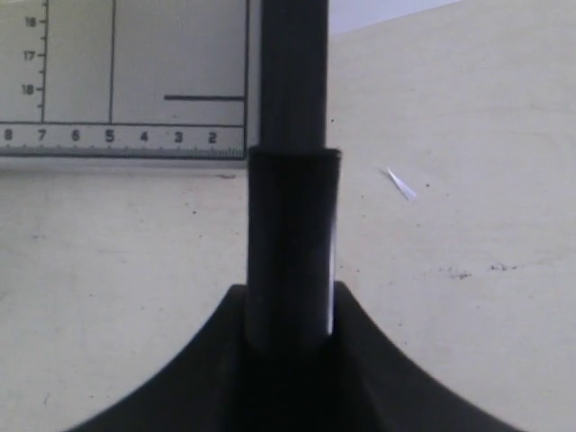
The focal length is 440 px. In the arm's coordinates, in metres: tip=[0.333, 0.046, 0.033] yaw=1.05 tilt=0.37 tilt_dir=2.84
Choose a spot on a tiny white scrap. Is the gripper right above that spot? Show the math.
Tiny white scrap: pixel (400, 185)
Going straight down, the gripper lands at: (284, 313)
Error right in the picture ≈ 0.039 m
Error up in the picture ≈ 0.036 m
Picture right, in the arm's axes = (cos(yaw), sin(yaw)) = (cos(1.05), sin(1.05)) = (0.498, 0.867)
Picture up, in the arm's axes = (-sin(yaw), cos(yaw)) = (-0.867, 0.498)
Move = error right × picture right + error up × picture up = 0.039 × (0.498, 0.867) + 0.036 × (-0.867, 0.498) = (-0.012, 0.052) m
Goal = tip + move = (0.333, 0.046) + (-0.012, 0.052) = (0.321, 0.098) m
Length of the move = √((-0.012)² + 0.052²) = 0.053 m
Lined up (within 0.02 m)? 0.053 ≥ 0.02, so no
